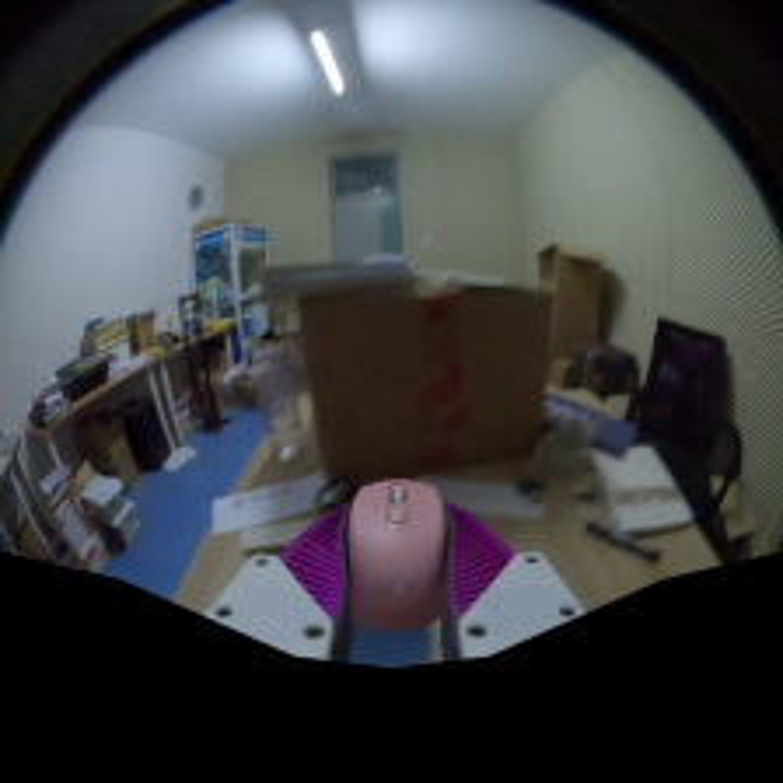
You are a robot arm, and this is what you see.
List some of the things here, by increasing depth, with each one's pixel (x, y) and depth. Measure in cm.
white paper sheet: [477, 498]; 45.7 cm
brown cardboard box: [400, 382]; 45.8 cm
white paper sheet: [291, 498]; 47.6 cm
clear plastic cup: [284, 414]; 55.9 cm
black bag: [606, 368]; 149.6 cm
brown cardboard box: [141, 333]; 171.5 cm
brown cardboard box: [571, 277]; 172.8 cm
brown cardboard box: [557, 372]; 191.9 cm
white display cabinet: [228, 260]; 276.7 cm

